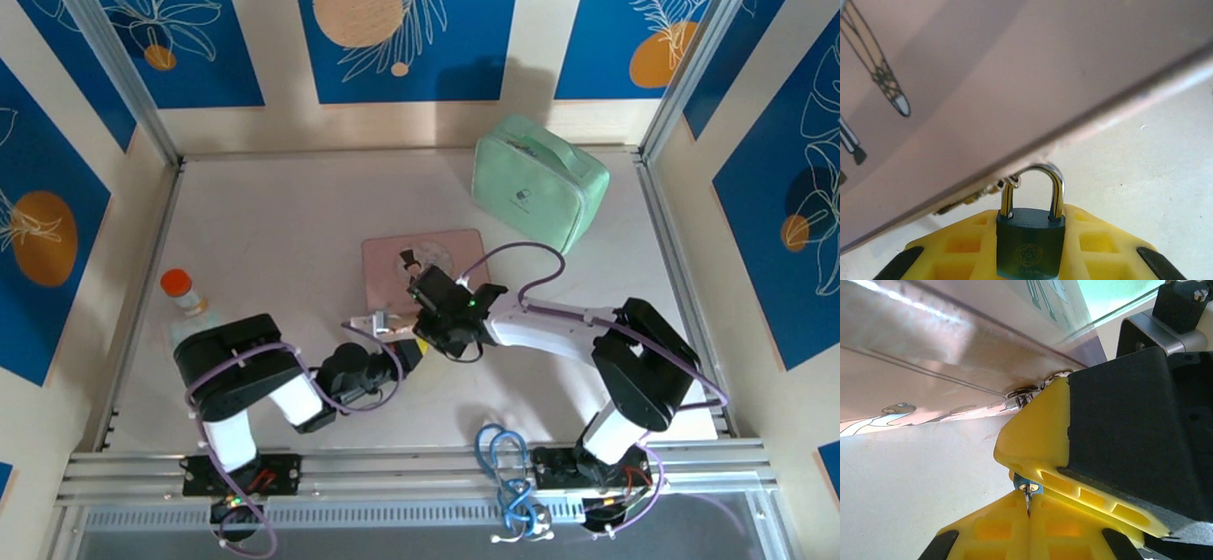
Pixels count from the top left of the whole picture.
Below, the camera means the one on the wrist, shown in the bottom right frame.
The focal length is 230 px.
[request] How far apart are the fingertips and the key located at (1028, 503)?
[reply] That's about 1.4 cm.
